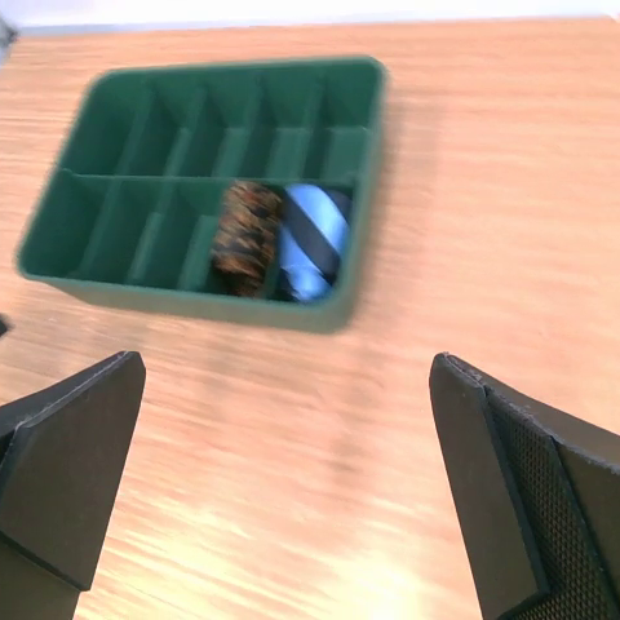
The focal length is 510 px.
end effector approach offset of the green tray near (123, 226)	301 mm
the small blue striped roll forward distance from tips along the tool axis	206 mm
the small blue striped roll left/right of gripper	right
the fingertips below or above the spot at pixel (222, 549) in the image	above
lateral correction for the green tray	left
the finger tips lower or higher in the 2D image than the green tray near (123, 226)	lower
